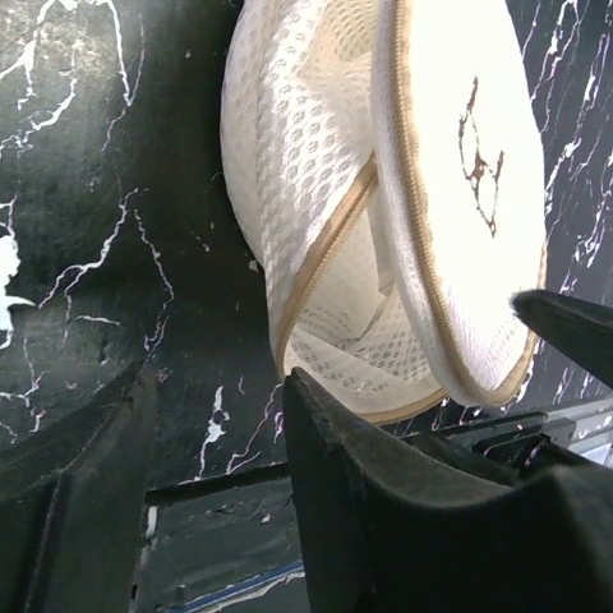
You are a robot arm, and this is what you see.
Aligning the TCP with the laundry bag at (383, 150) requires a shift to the right.
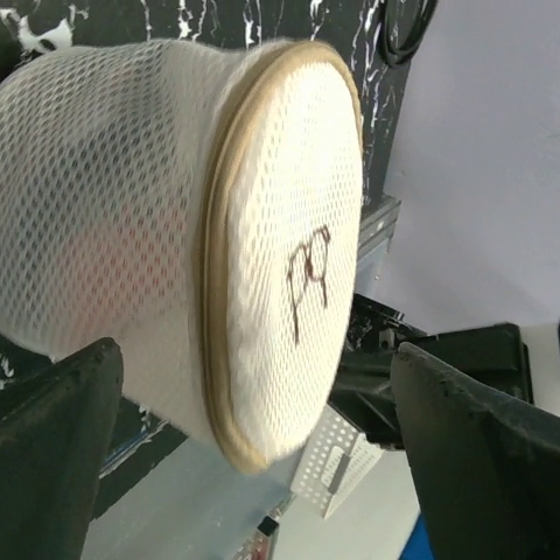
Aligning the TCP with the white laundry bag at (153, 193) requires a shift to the left.
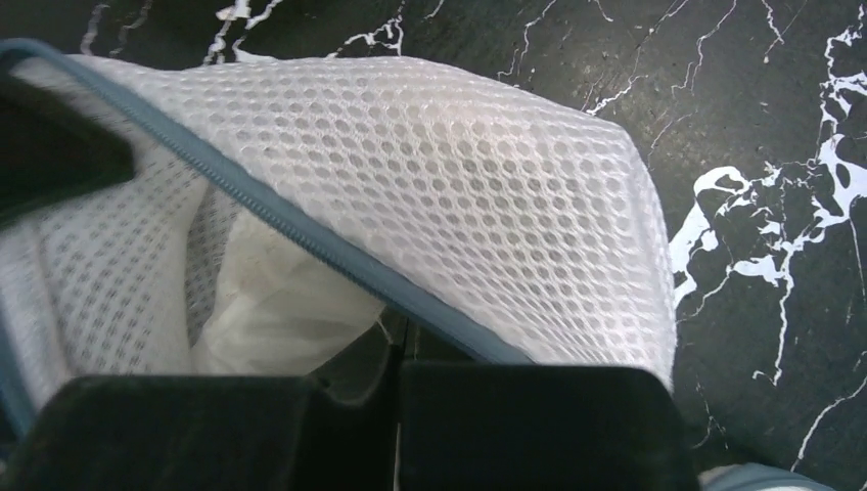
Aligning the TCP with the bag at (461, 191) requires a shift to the right.
